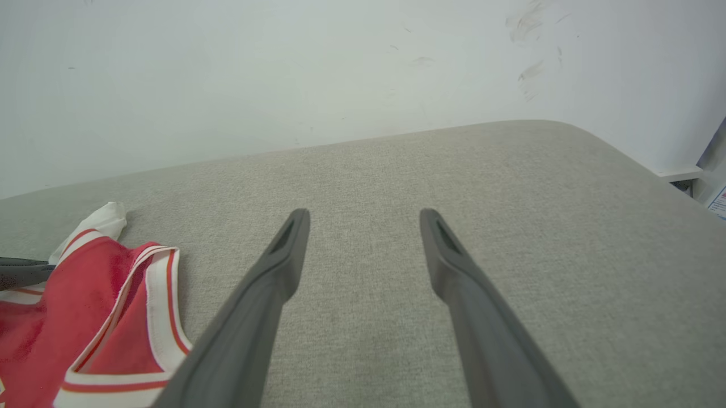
distance from camera to point column 437, row 182	296 mm
measured distance point column 629, row 302 to point column 350, row 361	189 mm
pixel of the wall	column 283, row 68
